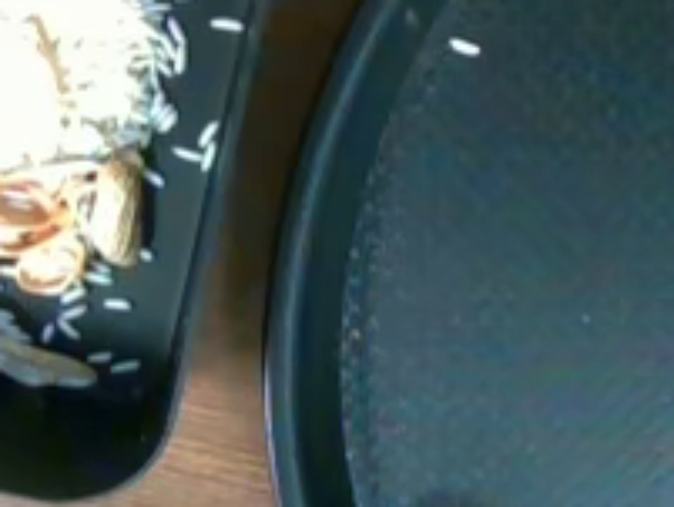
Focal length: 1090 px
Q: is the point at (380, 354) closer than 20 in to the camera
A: Yep.
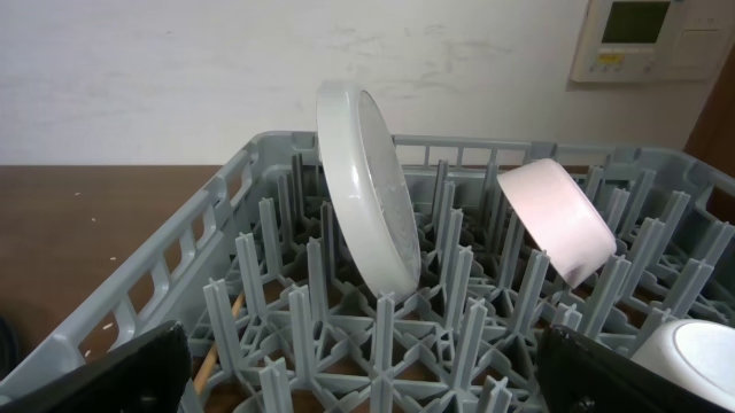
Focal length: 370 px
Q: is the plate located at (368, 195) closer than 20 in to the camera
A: Yep.
